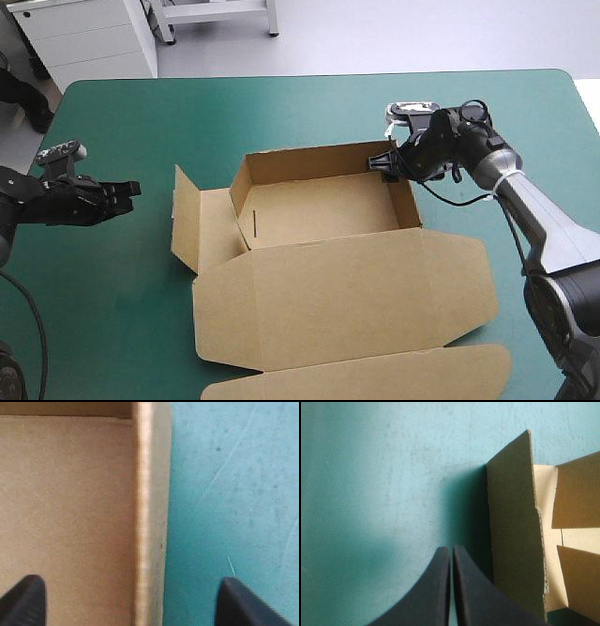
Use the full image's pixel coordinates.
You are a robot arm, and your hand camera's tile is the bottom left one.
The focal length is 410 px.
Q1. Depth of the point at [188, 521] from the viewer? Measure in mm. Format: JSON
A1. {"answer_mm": 202}

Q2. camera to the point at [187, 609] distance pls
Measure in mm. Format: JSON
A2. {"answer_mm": 205}

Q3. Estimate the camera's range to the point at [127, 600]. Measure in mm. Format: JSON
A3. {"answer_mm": 203}

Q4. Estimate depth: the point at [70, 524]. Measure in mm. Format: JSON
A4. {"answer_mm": 203}

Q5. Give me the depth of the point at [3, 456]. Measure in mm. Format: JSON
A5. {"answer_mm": 203}

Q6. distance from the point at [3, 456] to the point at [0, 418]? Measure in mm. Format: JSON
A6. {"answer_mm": 19}

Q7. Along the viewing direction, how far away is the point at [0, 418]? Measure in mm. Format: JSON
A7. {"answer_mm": 202}

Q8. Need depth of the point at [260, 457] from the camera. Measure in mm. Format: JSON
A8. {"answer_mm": 199}

